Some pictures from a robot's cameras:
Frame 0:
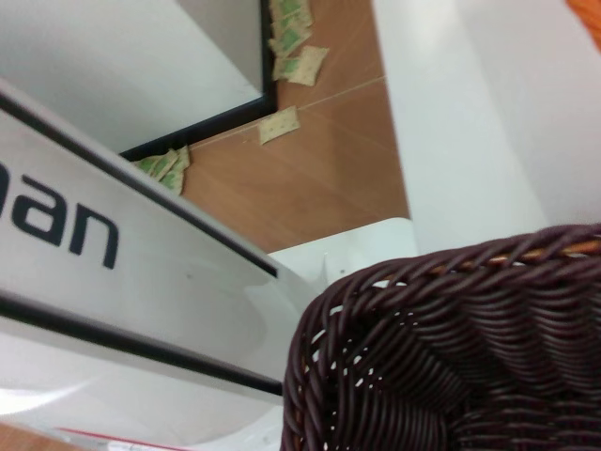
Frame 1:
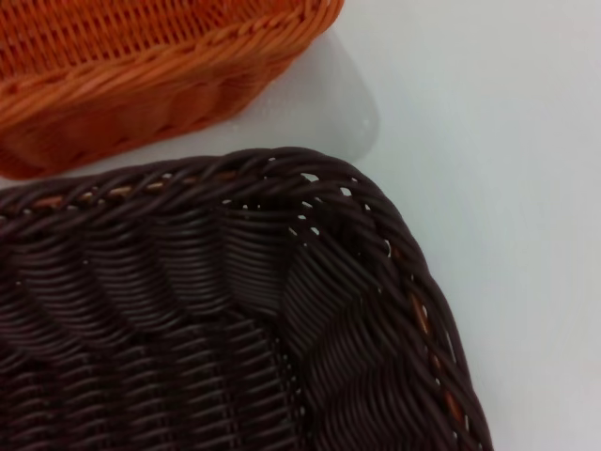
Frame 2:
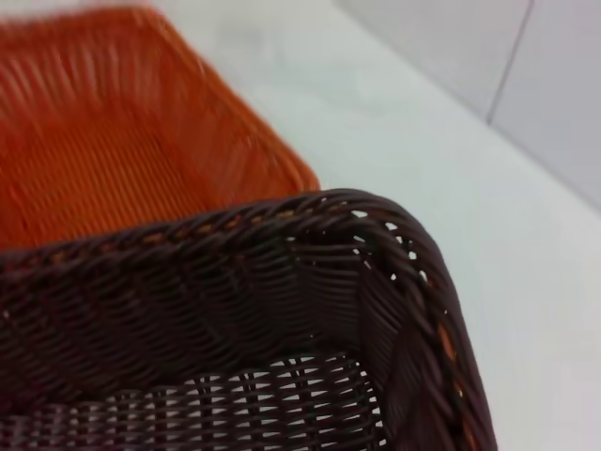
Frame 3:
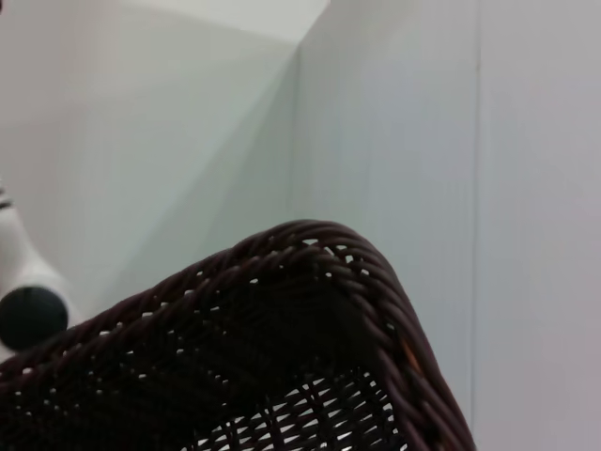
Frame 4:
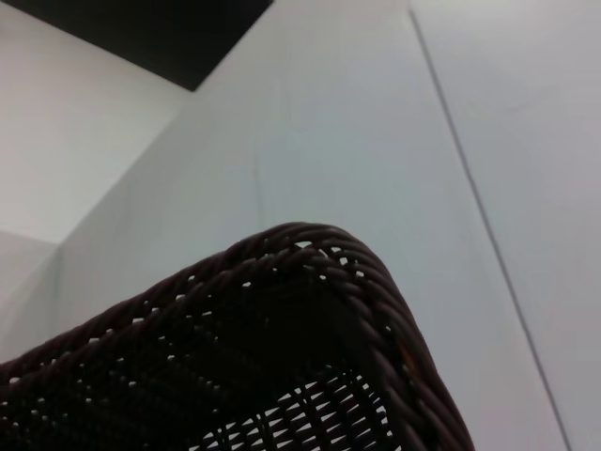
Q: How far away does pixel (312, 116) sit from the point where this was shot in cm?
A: I'd estimate 102.1 cm.
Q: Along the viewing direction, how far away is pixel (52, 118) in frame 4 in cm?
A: 198.7 cm.
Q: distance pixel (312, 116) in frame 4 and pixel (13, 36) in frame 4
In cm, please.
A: Straight line: 157.1 cm.
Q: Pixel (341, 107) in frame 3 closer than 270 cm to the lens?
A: Yes.
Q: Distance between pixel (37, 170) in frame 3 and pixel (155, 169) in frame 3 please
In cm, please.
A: About 30.2 cm.
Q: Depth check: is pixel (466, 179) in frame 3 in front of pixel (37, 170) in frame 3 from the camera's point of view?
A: Yes.
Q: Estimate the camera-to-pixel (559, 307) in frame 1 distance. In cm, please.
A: It's roughly 26.8 cm from the lens.
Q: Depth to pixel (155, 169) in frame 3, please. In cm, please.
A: About 163.1 cm from the camera.
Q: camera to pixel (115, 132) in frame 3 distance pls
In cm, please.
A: About 160.1 cm.
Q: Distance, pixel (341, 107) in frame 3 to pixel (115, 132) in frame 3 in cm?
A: 64.5 cm
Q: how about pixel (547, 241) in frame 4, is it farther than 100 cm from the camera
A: No.
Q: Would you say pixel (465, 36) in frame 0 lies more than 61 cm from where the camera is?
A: No.
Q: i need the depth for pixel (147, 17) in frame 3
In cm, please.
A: Roughly 168.2 cm from the viewpoint.
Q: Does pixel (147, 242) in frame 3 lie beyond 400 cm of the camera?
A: No.
